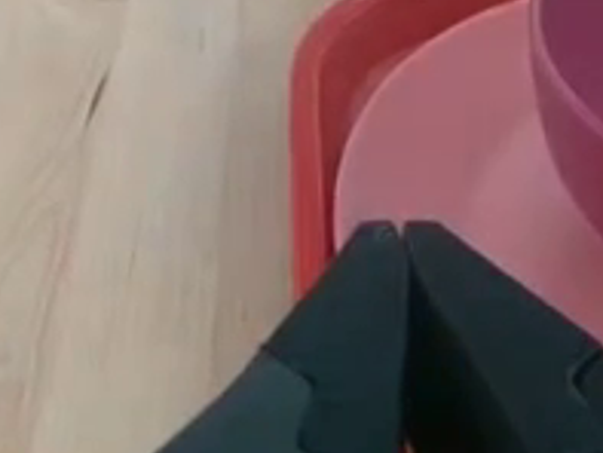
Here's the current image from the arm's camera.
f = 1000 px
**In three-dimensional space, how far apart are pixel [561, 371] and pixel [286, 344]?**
2.0 cm

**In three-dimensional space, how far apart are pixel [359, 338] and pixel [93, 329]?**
23.5 cm

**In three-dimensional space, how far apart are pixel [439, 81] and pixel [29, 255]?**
14.8 cm

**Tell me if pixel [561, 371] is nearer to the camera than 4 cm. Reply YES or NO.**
NO

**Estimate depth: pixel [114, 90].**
37.5 cm

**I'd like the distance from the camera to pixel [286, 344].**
7.6 cm

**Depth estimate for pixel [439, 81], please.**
34.1 cm

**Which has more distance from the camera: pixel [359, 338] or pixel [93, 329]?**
pixel [93, 329]

